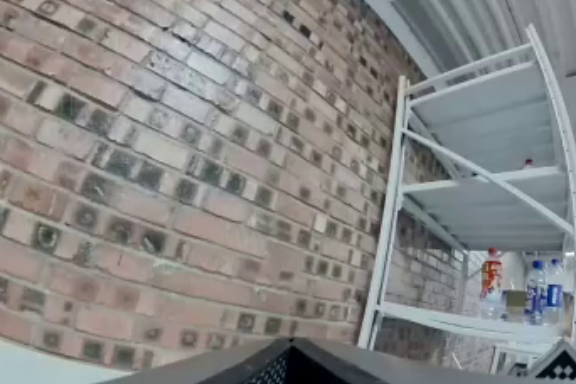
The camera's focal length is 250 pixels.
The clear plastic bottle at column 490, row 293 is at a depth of 0.60 meters.
